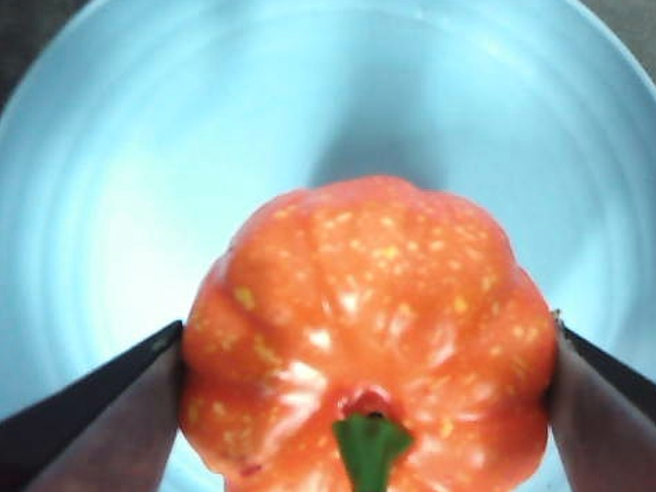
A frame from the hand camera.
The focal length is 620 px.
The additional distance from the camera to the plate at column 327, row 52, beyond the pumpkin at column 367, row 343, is 8 cm.
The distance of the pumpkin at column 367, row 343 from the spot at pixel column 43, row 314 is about 13 cm.
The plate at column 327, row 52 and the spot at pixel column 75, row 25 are 7 cm apart.
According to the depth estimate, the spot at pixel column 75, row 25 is 17 cm from the camera.
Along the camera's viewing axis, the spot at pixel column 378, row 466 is 9 cm out.
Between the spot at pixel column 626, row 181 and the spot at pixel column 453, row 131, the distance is 5 cm.
